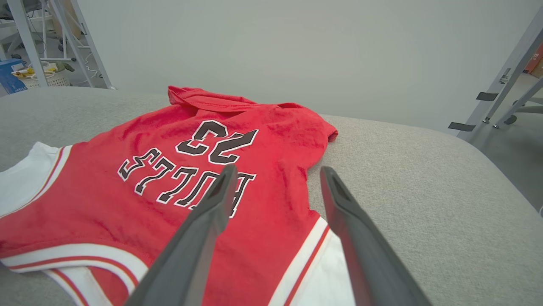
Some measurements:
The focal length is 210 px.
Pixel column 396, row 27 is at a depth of 46.3 centimeters.
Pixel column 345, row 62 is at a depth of 53.3 centimeters.
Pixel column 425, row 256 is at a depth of 19.4 centimeters.
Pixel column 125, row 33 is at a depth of 62.5 centimeters.
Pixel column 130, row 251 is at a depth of 17.8 centimeters.
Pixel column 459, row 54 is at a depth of 46.6 centimeters.
